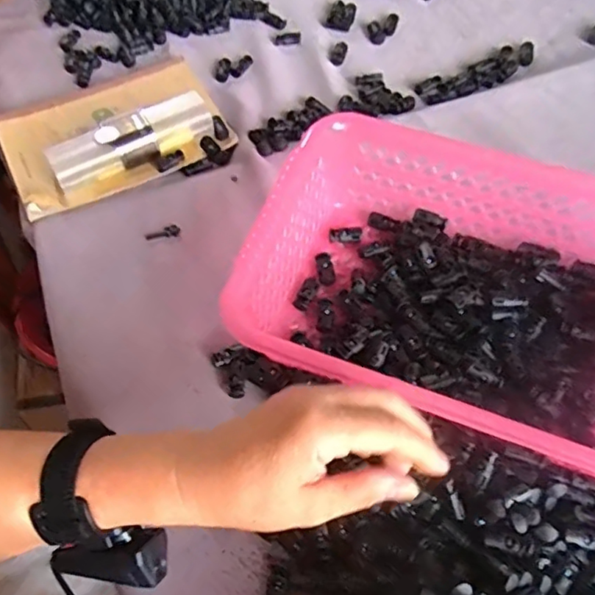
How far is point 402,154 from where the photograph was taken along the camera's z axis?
0.477 metres

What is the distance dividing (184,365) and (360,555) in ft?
0.633

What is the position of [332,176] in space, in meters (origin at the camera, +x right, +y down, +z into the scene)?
(0.026, -0.097, 0.493)

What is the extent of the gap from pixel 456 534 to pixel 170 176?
1.293 ft

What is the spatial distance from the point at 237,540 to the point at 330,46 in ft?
1.767

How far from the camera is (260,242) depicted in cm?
40.8

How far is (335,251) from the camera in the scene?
497 millimetres

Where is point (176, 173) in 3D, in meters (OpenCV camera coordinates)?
(-0.116, -0.114, 0.551)

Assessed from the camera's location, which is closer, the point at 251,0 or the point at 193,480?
the point at 193,480

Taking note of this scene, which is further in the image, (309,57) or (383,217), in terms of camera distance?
(309,57)

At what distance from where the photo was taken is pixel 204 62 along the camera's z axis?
651 millimetres

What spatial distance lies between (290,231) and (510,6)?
1.519 ft

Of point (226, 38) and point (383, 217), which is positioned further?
point (226, 38)

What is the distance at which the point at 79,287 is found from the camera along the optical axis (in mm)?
465

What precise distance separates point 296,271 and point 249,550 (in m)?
0.217

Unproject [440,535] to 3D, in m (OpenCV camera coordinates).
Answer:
(0.090, 0.150, 0.353)

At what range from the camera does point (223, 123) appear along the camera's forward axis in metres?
0.576

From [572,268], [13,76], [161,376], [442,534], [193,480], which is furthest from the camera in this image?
[13,76]

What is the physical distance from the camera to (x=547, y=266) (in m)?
0.467

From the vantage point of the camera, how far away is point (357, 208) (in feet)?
1.693

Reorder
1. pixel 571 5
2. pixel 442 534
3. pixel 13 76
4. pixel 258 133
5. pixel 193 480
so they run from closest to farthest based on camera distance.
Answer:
pixel 193 480
pixel 442 534
pixel 258 133
pixel 13 76
pixel 571 5

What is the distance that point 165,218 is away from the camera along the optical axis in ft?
1.672

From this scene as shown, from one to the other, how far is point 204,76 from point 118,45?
0.113 metres
